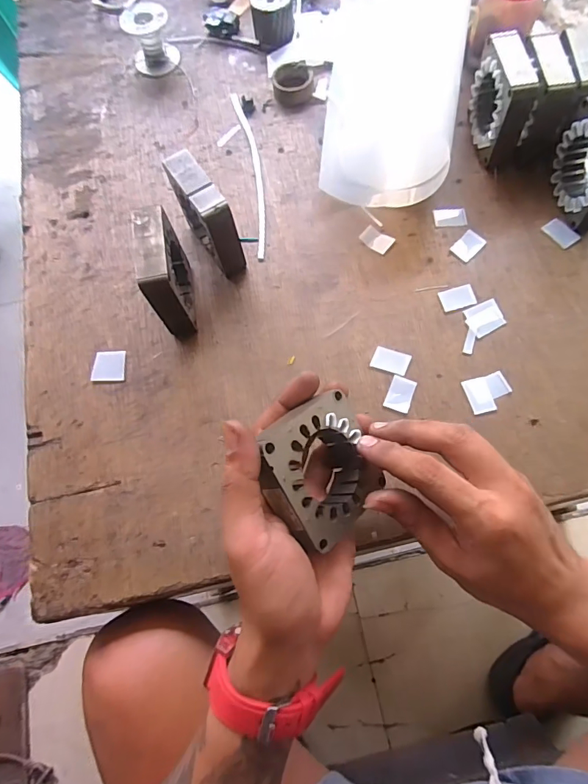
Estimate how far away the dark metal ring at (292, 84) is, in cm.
46.2
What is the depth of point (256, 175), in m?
0.433
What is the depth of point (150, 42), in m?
0.447
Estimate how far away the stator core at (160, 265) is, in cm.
35.9
